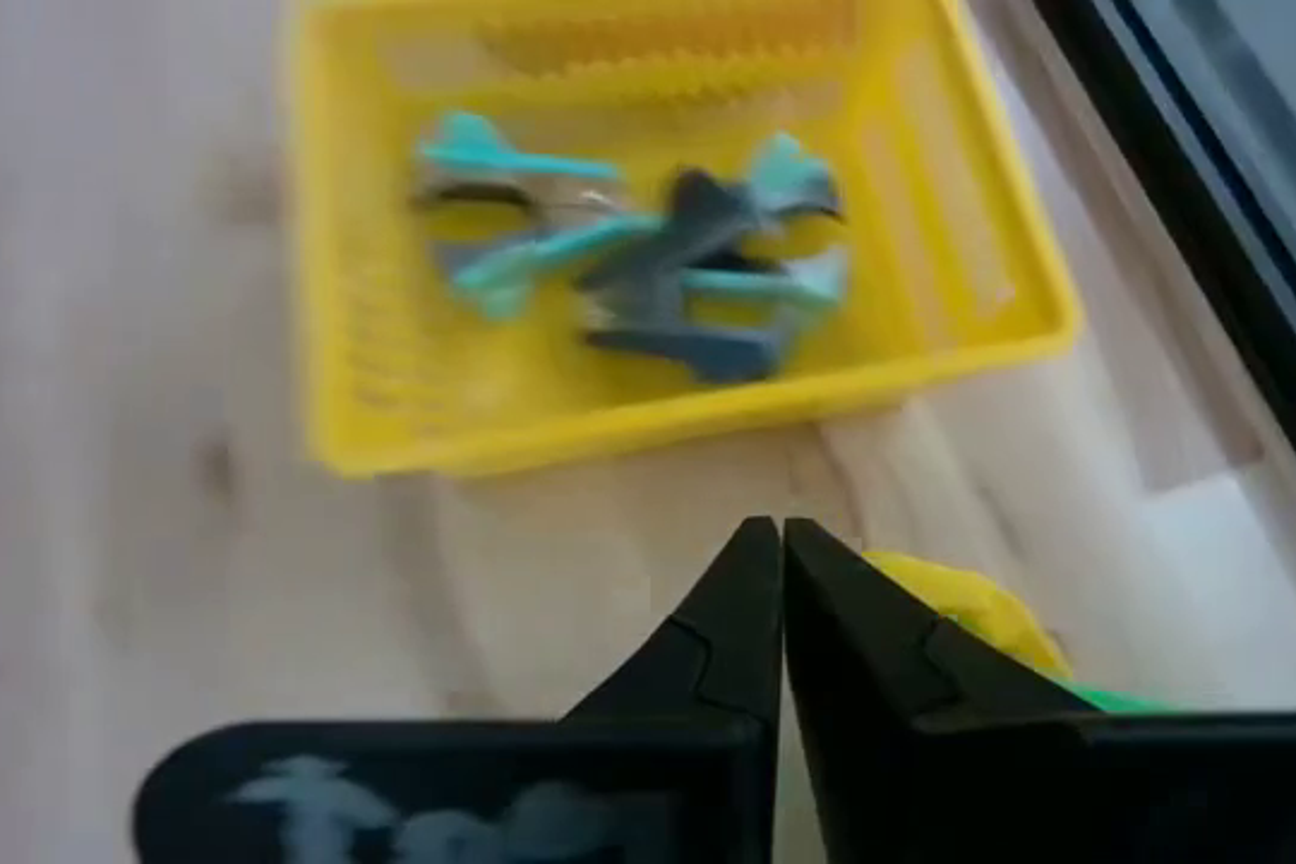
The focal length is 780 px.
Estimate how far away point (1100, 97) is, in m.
0.255
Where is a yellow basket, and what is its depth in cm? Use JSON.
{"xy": [649, 85], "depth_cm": 21.0}
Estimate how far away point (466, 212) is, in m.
0.210
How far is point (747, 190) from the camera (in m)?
0.190
